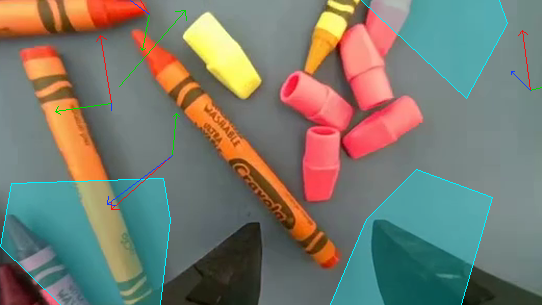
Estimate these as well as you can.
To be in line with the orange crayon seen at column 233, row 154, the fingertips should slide 2.5 centimetres to the left.
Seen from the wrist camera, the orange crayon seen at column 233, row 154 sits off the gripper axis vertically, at 2.9 centimetres up.
